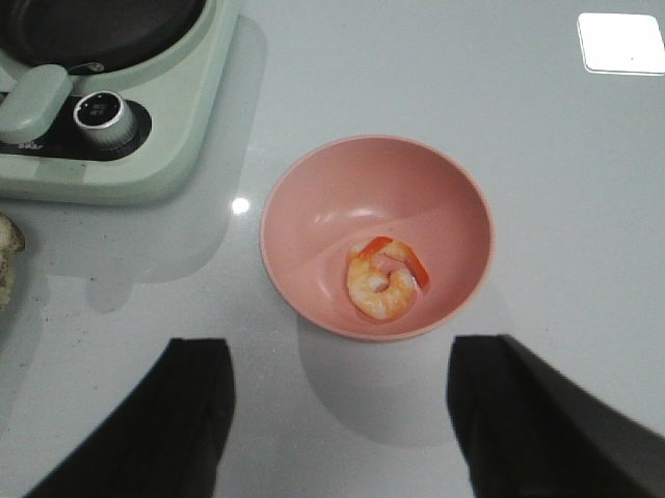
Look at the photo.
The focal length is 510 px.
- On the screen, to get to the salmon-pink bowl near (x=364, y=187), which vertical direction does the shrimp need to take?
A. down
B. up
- B
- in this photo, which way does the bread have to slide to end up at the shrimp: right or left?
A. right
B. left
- A
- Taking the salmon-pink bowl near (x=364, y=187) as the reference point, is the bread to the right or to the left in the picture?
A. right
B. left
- B
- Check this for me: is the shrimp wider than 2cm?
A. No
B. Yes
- B
